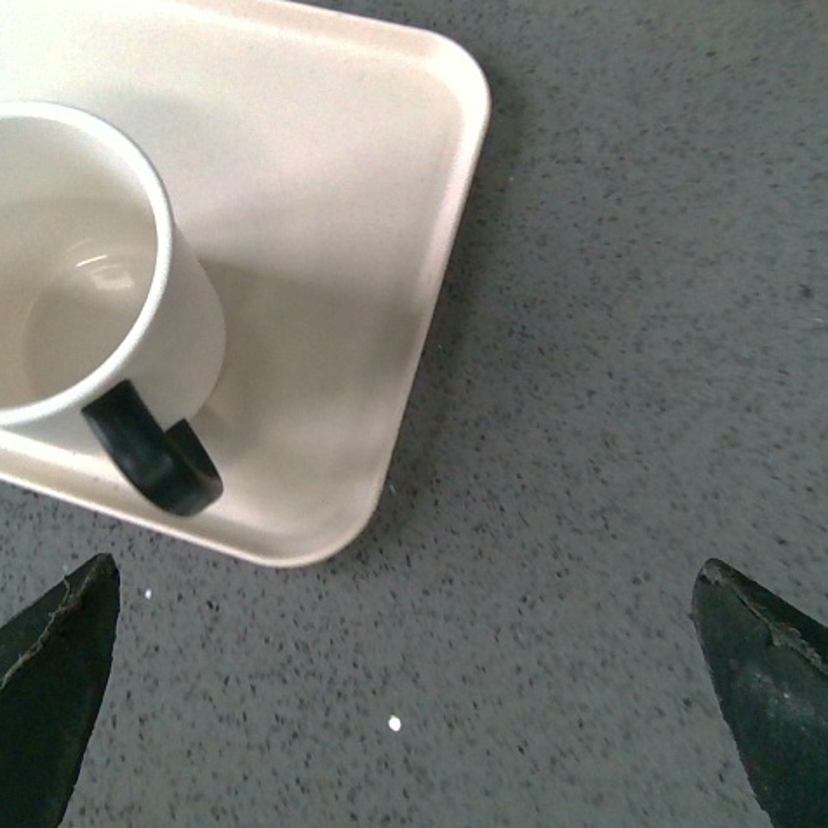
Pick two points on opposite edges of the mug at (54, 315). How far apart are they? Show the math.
True span ≈ 8.5 cm
Endpoints: (10, 430), (123, 136)
Span in the image = √((123 − 10)² + (430 − 136)²) = 315 px
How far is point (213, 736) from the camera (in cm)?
24.0
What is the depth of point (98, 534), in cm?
25.7
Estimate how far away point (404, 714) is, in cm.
23.9
